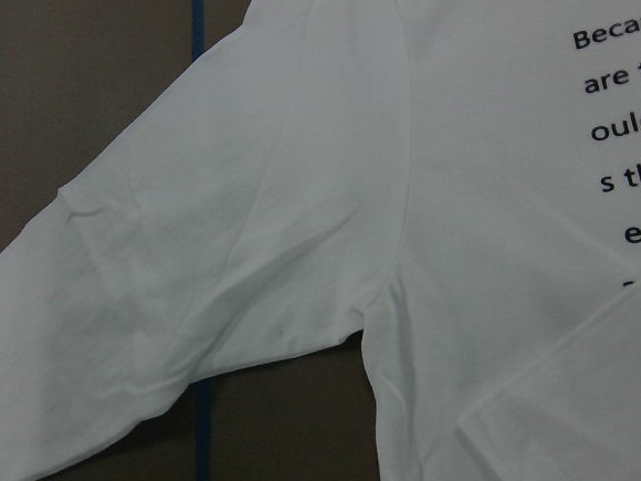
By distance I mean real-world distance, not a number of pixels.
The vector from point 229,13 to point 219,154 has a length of 102 millimeters.
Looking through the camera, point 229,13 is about 337 millimeters away.
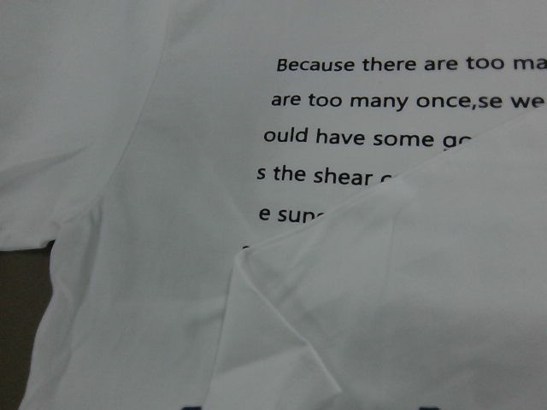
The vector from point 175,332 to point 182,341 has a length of 6 millimeters.
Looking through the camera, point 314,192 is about 210 millimeters away.
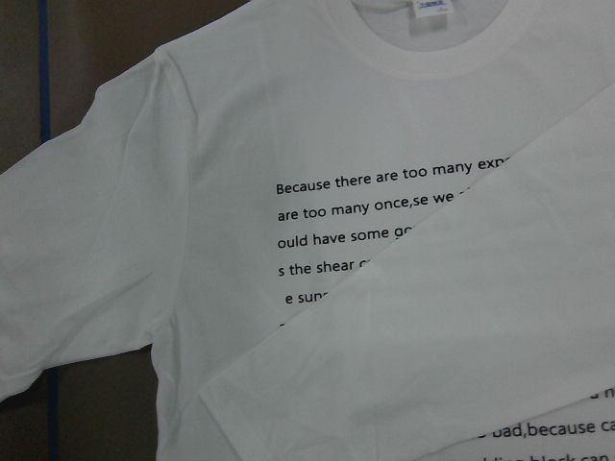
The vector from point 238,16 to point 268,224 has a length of 192 millimeters.
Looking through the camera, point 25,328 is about 387 millimeters away.
